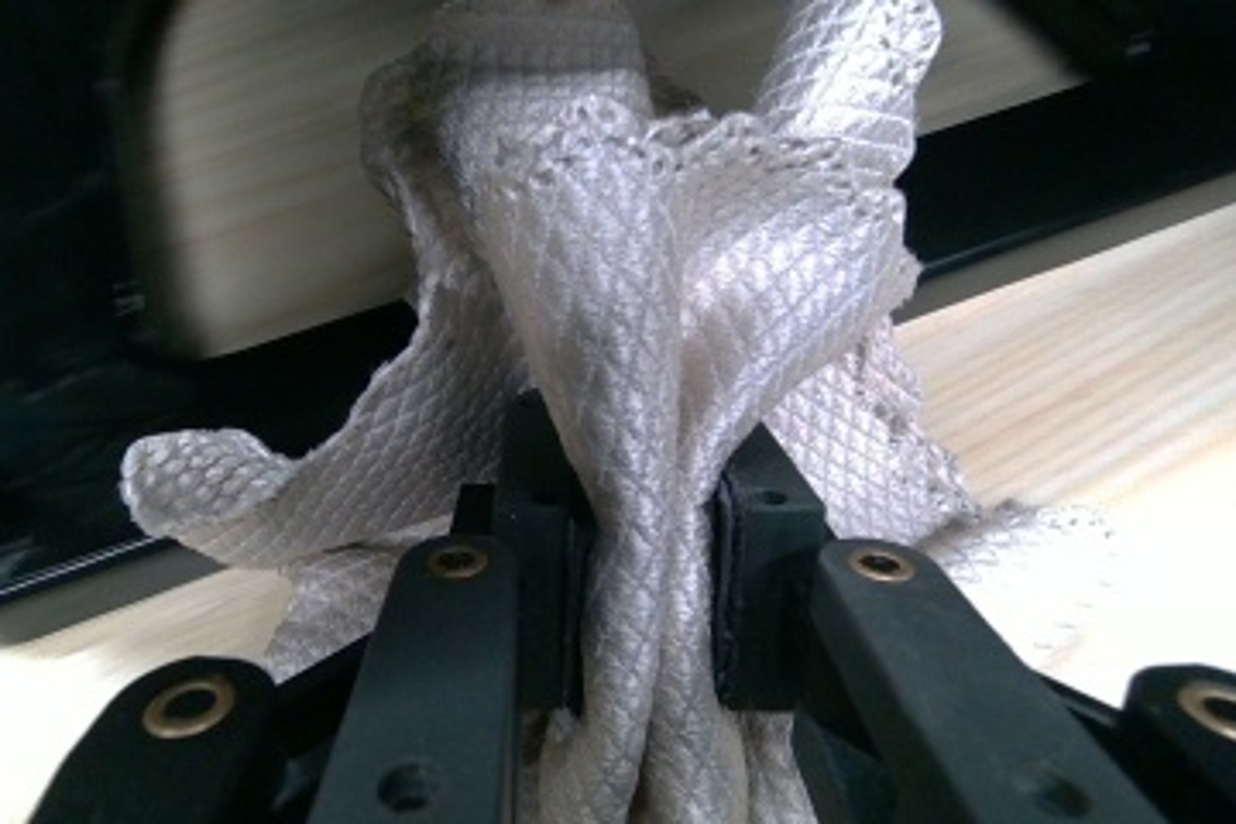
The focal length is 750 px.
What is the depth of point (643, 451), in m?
0.076
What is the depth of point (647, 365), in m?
0.075
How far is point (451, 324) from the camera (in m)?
0.091
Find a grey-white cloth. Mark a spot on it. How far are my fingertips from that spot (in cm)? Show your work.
Where the fingertips would meet: pixel (622, 462), depth ≈ 11.4 cm
Grey-white cloth: pixel (667, 269), depth ≈ 7.6 cm
Forward = object depth - fingertip depth = 7.6 - 11.4 = -3.8 cm
Right of the fingertips ≈ 0.1 cm
Down from the fingertips ≈ -2.2 cm
Distance = √(forward² + right² + down²) = √((-3.8)² + 0.1² + (-2.2)²) = 4.4 cm
